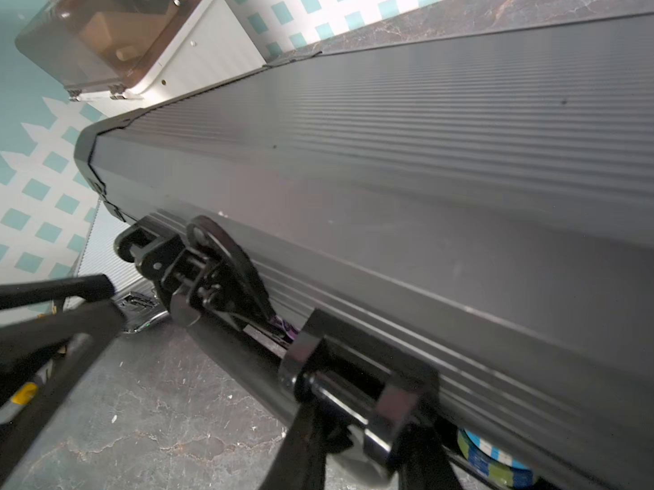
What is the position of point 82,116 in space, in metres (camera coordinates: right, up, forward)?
(-0.503, 0.250, 0.682)

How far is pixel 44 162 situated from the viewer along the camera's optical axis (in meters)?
0.64

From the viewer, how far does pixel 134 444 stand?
33.7cm

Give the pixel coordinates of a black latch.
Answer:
(354, 388)

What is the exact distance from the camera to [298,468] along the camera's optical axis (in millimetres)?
64

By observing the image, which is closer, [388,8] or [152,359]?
[152,359]

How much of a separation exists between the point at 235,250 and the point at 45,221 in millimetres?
759

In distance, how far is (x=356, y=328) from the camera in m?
0.08

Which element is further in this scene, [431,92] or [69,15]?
[69,15]

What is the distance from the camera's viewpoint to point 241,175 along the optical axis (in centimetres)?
10.3

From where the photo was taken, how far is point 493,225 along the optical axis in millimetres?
57

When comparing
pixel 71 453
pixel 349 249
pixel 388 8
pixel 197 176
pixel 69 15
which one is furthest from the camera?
pixel 388 8

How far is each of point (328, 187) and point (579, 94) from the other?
0.293ft

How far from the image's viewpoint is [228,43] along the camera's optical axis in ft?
1.50

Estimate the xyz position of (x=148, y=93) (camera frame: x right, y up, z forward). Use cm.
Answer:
(-22.4, 18.1, 40.8)

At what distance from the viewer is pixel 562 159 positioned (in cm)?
6.6

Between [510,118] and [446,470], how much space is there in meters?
0.09

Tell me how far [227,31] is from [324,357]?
0.51 meters
